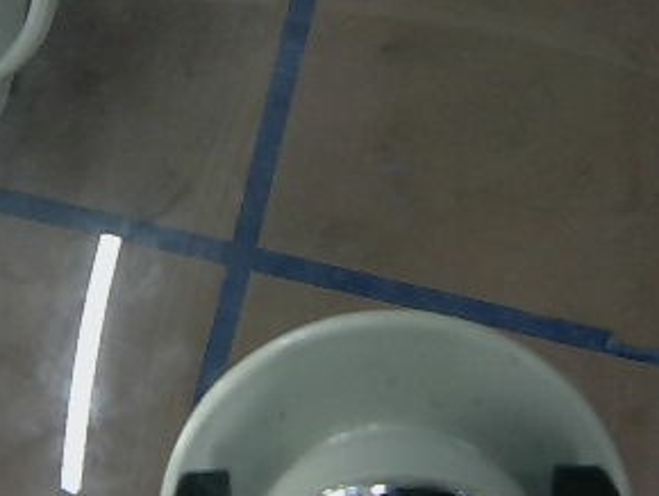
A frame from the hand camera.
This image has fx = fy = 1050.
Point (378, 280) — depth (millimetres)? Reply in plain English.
Point (378, 280) appears at a camera distance of 389mm.

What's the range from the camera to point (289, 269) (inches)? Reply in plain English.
From the viewpoint of this photo, point (289, 269) is 14.9in away.

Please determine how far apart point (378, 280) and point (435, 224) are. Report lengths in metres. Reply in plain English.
Point (378, 280) and point (435, 224) are 0.032m apart.

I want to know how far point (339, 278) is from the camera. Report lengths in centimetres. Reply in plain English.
Along the camera's viewing axis, point (339, 278) is 38.5cm out.

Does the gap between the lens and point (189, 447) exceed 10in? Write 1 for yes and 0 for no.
0

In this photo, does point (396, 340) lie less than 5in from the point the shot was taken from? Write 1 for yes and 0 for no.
0

